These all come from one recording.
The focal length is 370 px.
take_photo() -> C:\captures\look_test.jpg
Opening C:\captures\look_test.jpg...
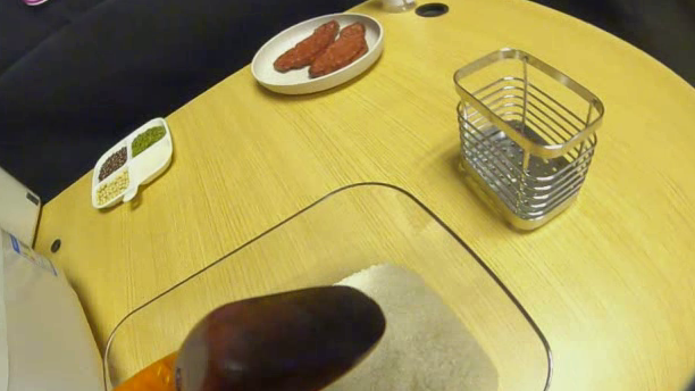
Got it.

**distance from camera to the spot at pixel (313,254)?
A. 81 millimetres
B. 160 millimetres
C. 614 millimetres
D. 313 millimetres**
D.

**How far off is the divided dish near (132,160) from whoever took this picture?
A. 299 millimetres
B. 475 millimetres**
B.

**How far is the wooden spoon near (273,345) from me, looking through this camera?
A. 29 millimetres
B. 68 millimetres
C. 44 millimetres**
B.

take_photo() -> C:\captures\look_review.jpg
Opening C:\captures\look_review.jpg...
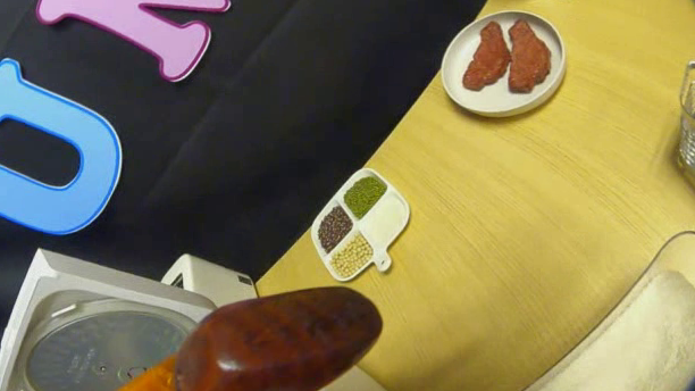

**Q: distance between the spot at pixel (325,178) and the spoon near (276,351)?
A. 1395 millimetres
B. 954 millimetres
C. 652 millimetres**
C.

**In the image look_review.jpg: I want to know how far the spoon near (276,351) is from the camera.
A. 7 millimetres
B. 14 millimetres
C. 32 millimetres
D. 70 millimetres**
D.

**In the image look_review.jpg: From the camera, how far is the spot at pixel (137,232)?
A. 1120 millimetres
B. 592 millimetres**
B.

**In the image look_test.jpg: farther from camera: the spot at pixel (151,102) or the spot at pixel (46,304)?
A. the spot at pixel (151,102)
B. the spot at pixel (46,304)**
A.

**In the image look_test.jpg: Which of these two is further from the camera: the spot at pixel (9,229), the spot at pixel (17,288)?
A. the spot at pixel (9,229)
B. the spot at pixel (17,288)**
A.

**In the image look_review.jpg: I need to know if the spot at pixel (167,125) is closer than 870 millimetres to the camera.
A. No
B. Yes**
B.

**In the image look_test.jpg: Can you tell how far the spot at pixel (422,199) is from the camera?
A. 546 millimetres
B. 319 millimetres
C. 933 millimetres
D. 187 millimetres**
B.

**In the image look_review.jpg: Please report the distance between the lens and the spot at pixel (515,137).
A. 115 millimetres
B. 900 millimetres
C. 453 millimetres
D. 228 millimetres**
C.

